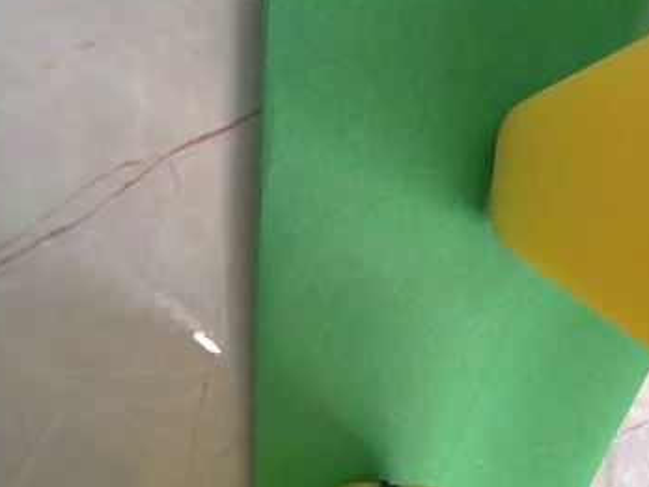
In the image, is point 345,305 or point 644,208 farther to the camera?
point 345,305

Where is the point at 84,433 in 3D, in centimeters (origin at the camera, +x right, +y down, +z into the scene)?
(-2.1, 1.7, 6.6)

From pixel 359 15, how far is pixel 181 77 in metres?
0.02

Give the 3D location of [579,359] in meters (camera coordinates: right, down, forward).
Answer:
(0.043, 0.020, 0.120)

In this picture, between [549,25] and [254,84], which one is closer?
[254,84]

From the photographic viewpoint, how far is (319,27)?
7.2cm

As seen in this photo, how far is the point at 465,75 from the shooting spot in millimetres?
86

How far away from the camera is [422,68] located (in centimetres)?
8.1

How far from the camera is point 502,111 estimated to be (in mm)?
91

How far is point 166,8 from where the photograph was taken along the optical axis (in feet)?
0.21

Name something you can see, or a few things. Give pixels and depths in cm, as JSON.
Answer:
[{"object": "flat green paper", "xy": [431, 135], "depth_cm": 8.4}]

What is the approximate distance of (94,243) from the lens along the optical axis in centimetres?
6.3

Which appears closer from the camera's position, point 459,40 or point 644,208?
point 644,208

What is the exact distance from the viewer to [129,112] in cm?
6.3

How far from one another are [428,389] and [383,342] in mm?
12

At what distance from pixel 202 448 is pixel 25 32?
1.67 inches

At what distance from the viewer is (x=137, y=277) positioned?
67 millimetres
